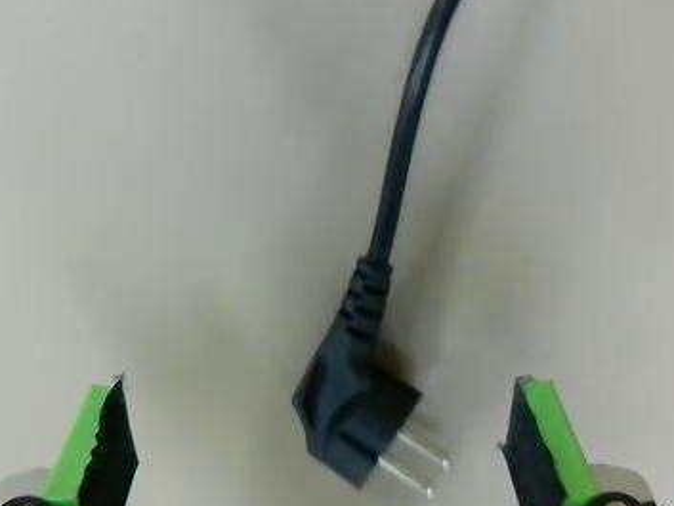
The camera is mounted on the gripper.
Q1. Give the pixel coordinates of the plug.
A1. (356,426)

